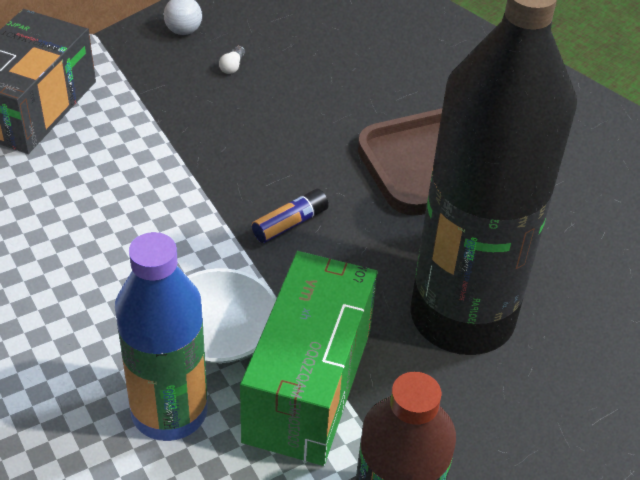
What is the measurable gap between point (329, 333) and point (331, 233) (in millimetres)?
190

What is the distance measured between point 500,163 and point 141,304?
0.253m

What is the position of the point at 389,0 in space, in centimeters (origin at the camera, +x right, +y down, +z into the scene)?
(7.7, -26.6, 119.7)

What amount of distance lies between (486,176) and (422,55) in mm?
435

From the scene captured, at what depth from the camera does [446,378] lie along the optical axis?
2.776 ft

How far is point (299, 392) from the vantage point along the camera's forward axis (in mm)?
737

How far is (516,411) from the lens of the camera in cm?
82.8

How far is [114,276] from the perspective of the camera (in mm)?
900

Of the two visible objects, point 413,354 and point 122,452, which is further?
point 413,354

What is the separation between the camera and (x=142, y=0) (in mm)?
1557

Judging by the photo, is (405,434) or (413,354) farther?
(413,354)

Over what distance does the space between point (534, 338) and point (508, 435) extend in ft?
0.325

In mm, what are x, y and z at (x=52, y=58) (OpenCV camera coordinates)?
(-246, -167, 991)

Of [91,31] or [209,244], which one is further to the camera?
[91,31]

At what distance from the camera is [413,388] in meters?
0.656

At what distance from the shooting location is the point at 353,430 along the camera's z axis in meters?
0.806

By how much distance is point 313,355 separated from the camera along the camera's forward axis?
0.759 meters
